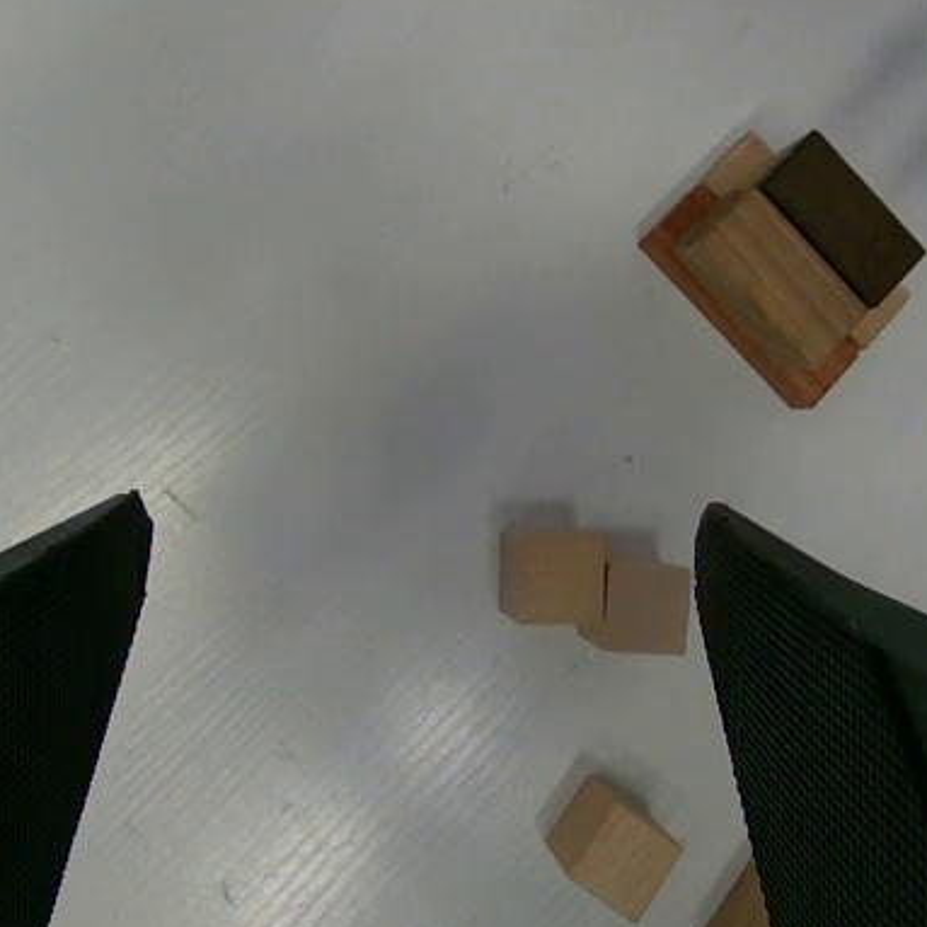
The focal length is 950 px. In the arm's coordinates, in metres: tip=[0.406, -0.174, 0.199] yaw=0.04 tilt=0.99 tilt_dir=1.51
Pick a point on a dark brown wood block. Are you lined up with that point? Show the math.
Dark brown wood block: at (814, 189)
Spot straight below the gripper: (359, 503)
Gap right in the image: about 0.151 m
Gap up in the image: about 0.110 m
Image right, in the arm's axes = (cos(yaw), sin(yaw)) = (cos(0.04), sin(0.04)) = (0.999, 0.040)
Image up, in the arm's axes = (-sin(yaw), cos(yaw)) = (-0.040, 0.999)
Move = gap right * image right + gap up * image up = 0.151 * (0.999, 0.040) + 0.110 * (-0.040, 0.999) = (0.146, 0.116) m
Goal = tip + move = (0.406, -0.174) + (0.146, 0.116) = (0.552, -0.058) m
Length of the move = sqrt(0.146^2 + 0.116^2) = 0.186 m
Lined up (within 0.02 m)? 0.186 >= 0.02, so no
